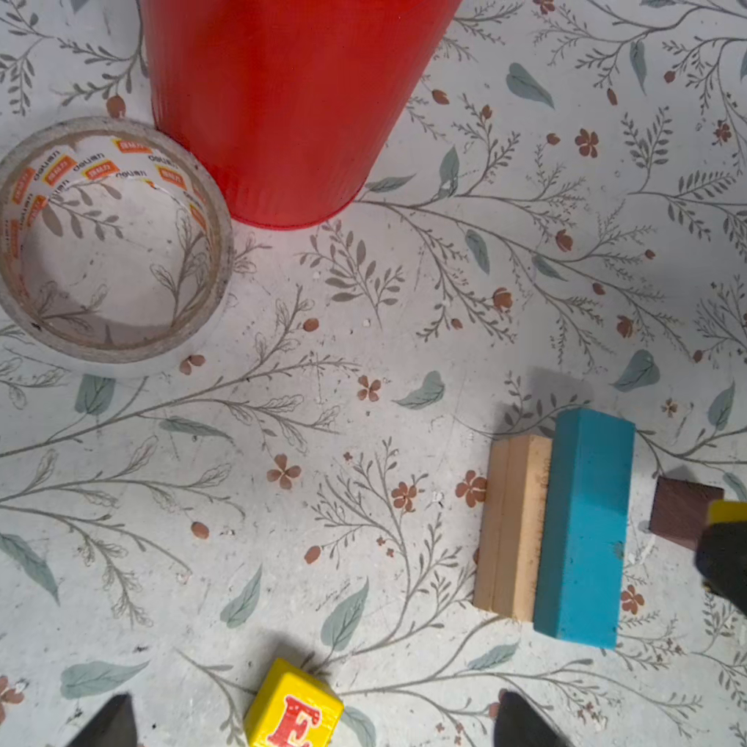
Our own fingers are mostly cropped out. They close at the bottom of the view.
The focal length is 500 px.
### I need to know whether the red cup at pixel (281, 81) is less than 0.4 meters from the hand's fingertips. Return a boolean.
true

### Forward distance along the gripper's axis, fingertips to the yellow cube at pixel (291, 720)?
About 0.064 meters along the axis.

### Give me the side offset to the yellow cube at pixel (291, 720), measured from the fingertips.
Approximately 0.007 meters left.

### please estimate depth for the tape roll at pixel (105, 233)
The tape roll at pixel (105, 233) sits about 0.210 meters away.

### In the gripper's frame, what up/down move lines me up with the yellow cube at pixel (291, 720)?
In gripper coordinates, the vertical correction needed to align with the yellow cube at pixel (291, 720) is 0.087 meters down.

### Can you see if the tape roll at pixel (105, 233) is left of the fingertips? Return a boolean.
true

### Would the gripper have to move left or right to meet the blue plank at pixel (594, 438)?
Pretty sure it's right.

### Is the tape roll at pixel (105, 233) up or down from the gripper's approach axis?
In the tool frame, pointing straight at the tape roll at pixel (105, 233) requires the gripper to move up.

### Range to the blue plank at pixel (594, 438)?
Roughly 0.208 meters from the viewpoint.

